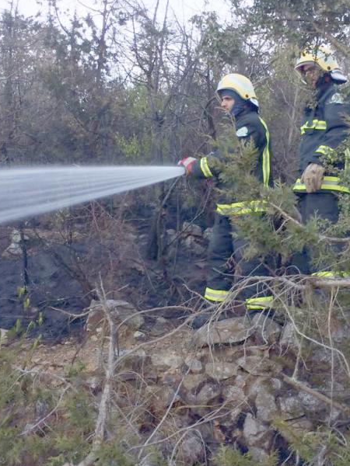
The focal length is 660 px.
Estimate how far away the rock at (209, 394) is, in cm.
400.4
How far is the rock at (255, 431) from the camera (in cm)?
367.0
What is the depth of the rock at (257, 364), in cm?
395.1
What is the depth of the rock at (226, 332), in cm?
440.6
